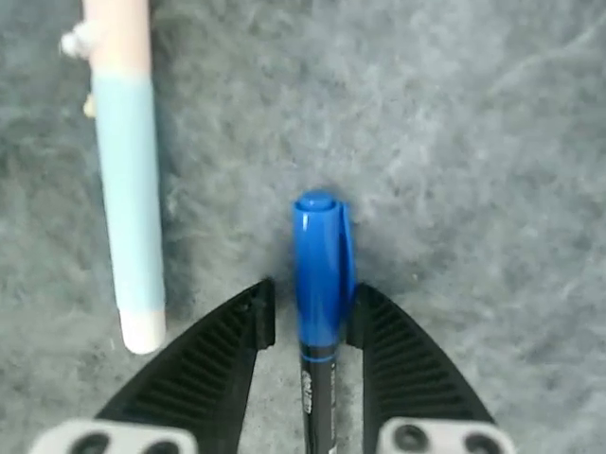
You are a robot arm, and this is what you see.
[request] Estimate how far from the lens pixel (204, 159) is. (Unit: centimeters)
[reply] 10.5
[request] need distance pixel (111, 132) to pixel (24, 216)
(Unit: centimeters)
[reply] 3.9
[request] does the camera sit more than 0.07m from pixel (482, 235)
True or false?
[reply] True.
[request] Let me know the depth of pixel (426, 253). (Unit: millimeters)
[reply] 115
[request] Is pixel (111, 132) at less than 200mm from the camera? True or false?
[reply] True.
